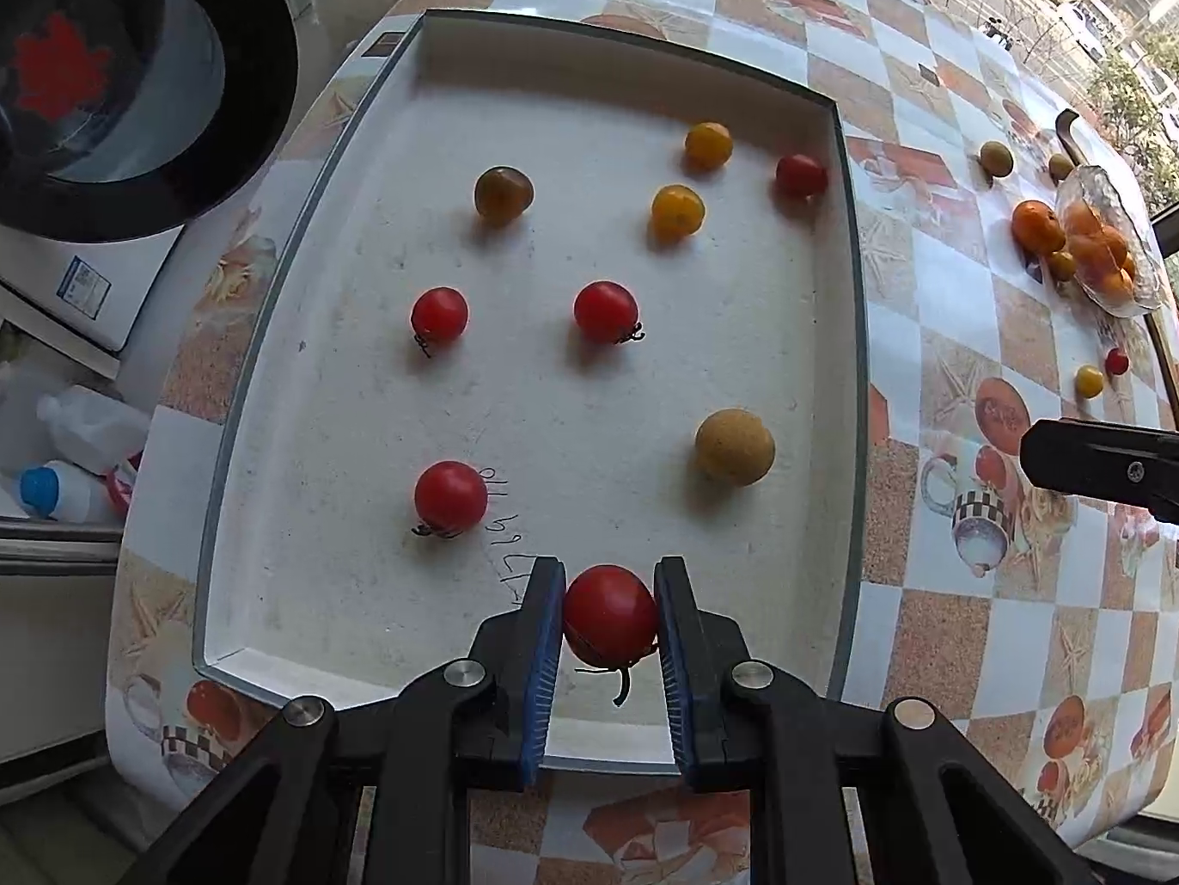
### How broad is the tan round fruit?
3 cm

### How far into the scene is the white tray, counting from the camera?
21 cm

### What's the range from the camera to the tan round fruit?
17 cm

